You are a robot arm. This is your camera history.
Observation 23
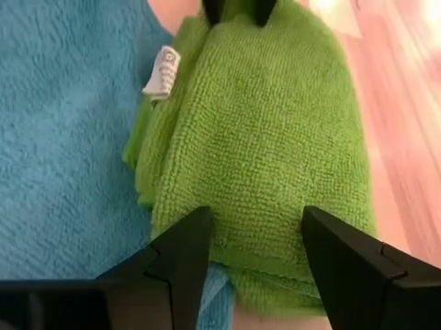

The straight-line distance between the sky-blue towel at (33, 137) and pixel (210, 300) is 9 cm.
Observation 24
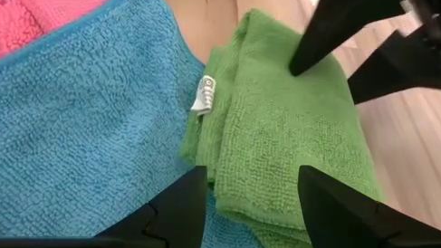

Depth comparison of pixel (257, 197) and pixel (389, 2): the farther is pixel (389, 2).
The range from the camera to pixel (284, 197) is 13 cm.
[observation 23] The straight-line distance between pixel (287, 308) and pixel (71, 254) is 8 cm.
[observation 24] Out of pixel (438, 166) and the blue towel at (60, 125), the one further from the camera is pixel (438, 166).
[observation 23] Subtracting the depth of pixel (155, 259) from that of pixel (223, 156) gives 5 cm.
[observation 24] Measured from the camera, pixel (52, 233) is 12 cm away.
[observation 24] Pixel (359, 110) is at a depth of 25 cm.
